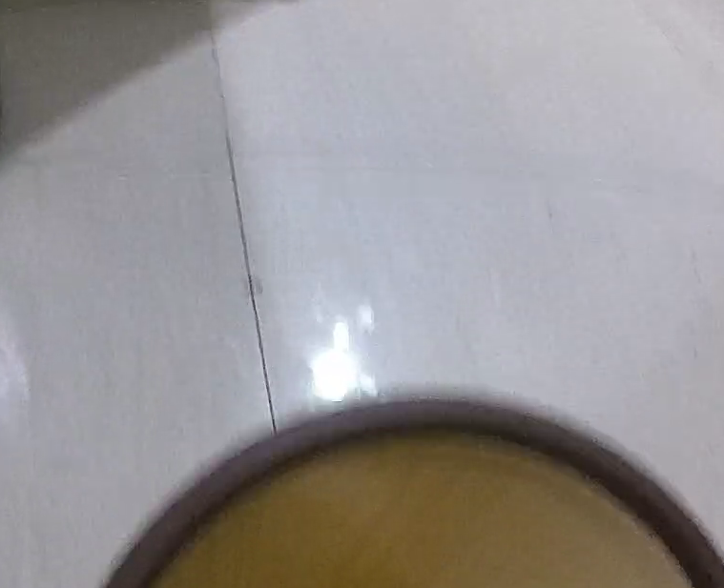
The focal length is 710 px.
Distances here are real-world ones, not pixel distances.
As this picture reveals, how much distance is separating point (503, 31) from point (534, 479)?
825 mm

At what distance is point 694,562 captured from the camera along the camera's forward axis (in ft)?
0.76

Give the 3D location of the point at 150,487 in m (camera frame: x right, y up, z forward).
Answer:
(-0.147, -0.130, 0.464)

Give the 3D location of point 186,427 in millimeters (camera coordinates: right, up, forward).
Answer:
(-127, -94, 497)

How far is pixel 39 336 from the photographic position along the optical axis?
51.2 centimetres

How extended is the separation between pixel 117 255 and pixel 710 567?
49.7 centimetres

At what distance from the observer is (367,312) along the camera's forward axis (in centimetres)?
59.6

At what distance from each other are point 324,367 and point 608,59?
714 millimetres

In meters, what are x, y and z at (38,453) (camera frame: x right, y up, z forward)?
(-0.229, -0.105, 0.459)

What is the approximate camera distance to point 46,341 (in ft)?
1.68

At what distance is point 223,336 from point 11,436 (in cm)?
18.0

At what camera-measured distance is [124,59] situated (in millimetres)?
730

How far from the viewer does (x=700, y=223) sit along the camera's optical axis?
798 mm

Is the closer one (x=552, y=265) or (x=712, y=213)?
(x=552, y=265)

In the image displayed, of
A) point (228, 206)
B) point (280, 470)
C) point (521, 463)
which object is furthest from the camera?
point (228, 206)

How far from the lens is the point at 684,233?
77.6 centimetres

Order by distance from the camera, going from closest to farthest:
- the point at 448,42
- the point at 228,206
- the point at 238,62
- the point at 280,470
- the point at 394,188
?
the point at 280,470 < the point at 228,206 < the point at 394,188 < the point at 238,62 < the point at 448,42

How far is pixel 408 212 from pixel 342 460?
45.6 centimetres

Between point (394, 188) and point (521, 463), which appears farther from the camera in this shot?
point (394, 188)

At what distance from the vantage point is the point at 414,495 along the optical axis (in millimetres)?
260

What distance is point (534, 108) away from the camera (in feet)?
2.76

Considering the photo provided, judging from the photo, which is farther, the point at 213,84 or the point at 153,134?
the point at 213,84

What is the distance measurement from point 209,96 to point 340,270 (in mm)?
255
